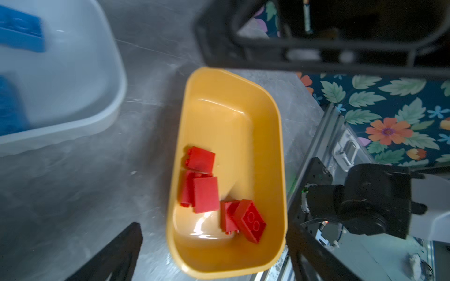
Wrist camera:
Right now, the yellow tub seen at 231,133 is 20.8cm from the gripper tips.
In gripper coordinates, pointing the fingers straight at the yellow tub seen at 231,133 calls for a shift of 2.9cm right and 3.0cm down.
